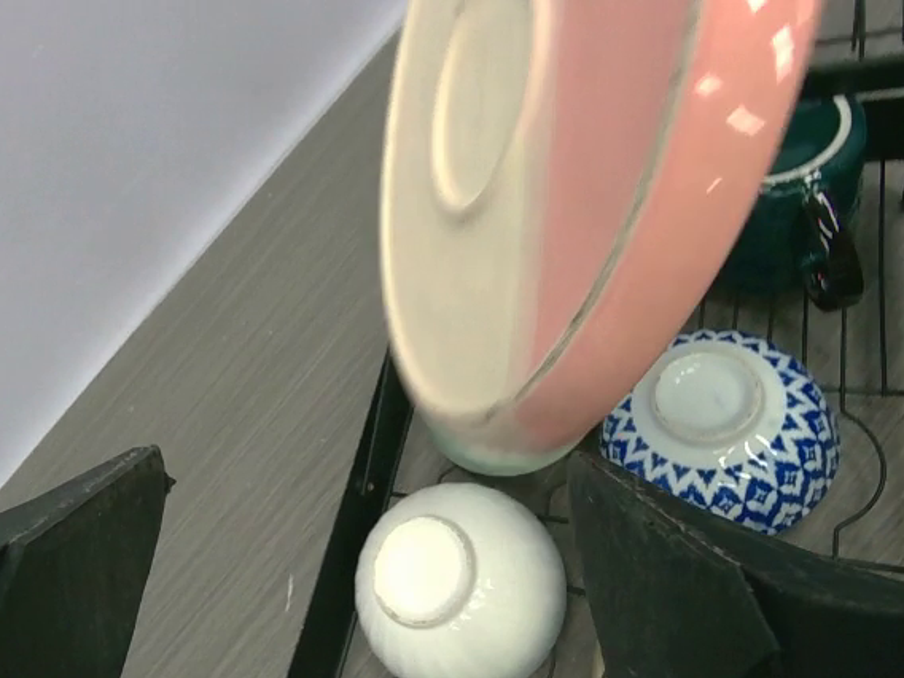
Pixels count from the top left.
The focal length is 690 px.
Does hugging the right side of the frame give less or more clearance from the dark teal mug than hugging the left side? less
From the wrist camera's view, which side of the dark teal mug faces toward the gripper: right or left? left
